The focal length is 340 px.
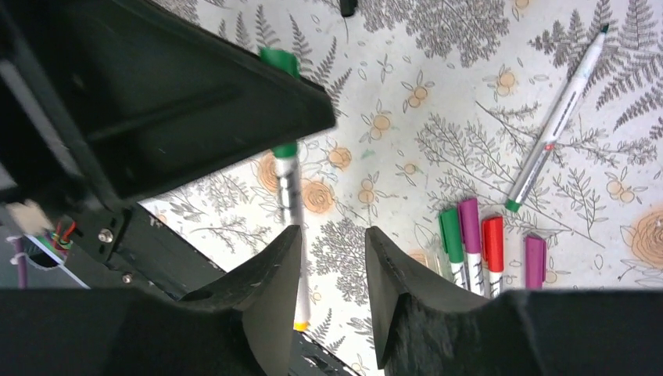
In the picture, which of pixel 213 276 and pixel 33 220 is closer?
pixel 33 220

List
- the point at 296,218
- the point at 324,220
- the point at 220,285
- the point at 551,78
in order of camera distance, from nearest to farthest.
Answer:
the point at 220,285 → the point at 296,218 → the point at 551,78 → the point at 324,220

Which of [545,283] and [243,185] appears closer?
[545,283]

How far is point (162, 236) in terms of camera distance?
339 millimetres

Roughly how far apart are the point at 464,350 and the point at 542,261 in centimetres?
24.1

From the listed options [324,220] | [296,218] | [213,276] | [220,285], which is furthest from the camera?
[213,276]

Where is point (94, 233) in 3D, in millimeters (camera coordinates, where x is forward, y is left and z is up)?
(350, 251, -43)

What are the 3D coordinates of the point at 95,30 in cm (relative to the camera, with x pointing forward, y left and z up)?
(9.7, 7.0, 4.7)

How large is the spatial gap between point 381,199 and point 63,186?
215mm

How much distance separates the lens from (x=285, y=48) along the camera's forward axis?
281 mm

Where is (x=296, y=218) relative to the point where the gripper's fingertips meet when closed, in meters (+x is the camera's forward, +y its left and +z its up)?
(0.001, 0.016, 0.007)

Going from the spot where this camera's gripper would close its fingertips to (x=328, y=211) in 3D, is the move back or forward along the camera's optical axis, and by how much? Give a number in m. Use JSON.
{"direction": "forward", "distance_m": 0.141}

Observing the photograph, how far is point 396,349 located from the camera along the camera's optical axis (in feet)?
0.245

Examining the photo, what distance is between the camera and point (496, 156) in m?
0.250

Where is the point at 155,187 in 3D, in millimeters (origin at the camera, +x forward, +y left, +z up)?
(112, 60, 1)

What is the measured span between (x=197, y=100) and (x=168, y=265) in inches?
11.03

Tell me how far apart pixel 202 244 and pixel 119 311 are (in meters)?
0.316

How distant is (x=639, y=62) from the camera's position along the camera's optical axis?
0.220m

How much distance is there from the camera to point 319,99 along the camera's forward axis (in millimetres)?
124

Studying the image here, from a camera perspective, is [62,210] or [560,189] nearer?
[62,210]

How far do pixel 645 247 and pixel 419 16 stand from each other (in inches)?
9.02

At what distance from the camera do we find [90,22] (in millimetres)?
96

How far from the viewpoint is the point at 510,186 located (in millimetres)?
251

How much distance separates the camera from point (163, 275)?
0.344 metres

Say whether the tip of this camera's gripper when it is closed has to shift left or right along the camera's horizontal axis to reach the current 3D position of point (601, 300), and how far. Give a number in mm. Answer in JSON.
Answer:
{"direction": "right", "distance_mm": 28}

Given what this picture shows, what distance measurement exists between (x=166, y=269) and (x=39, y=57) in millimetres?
295

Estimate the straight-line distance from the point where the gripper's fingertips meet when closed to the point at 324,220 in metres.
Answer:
0.143
